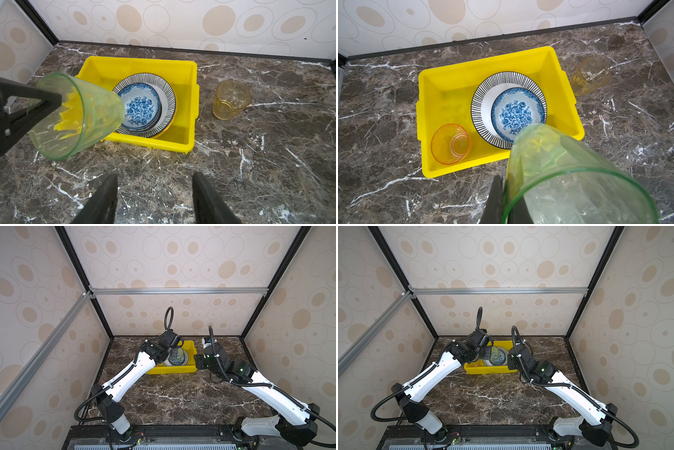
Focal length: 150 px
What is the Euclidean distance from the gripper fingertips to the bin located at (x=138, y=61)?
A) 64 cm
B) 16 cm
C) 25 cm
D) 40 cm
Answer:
D)
